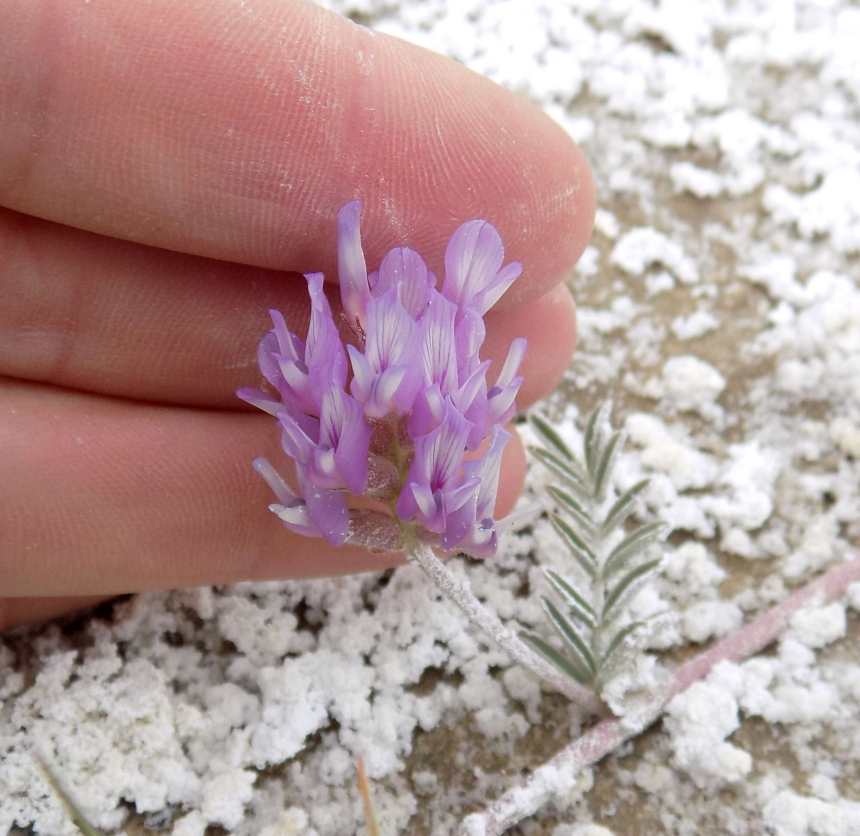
viewer distance to the purple flower cluster ... 3.8 inches
the green flower stem located at x=497, y=627 distance to camera ... 4.2 inches
distance camera to the pale purple petal located at x=351, y=264 ... 3.9 inches
